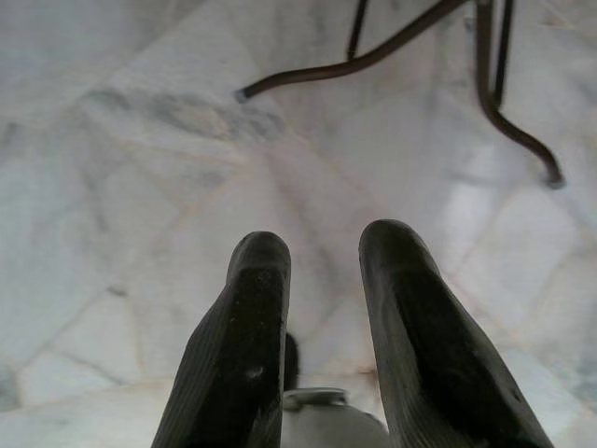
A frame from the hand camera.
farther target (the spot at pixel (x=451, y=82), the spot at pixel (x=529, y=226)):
spot at pixel (x=451, y=82)
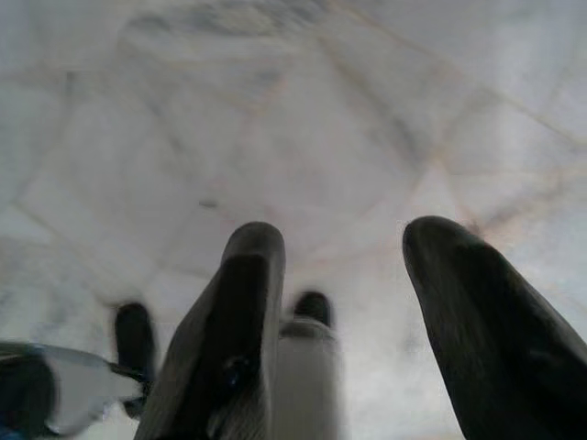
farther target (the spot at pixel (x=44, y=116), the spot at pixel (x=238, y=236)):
spot at pixel (x=44, y=116)
